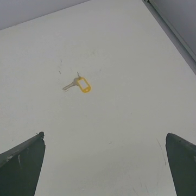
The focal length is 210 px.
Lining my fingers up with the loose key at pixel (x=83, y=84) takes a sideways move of 5.3 centimeters left.
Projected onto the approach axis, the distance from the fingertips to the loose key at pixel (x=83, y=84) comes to 28.6 centimeters.
